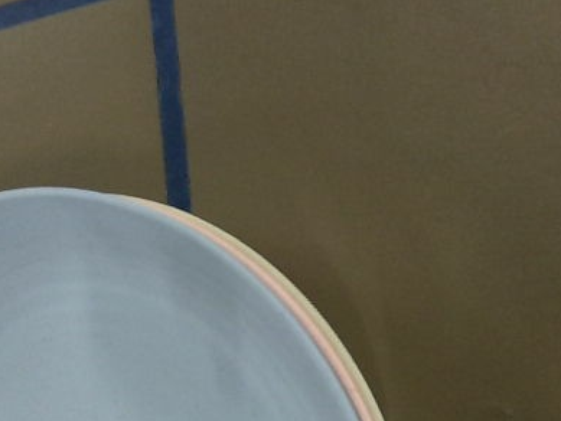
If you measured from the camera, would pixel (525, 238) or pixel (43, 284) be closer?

pixel (525, 238)

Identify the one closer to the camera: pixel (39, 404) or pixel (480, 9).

pixel (480, 9)

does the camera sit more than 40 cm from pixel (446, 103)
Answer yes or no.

no

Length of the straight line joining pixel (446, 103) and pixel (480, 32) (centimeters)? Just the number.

2.3

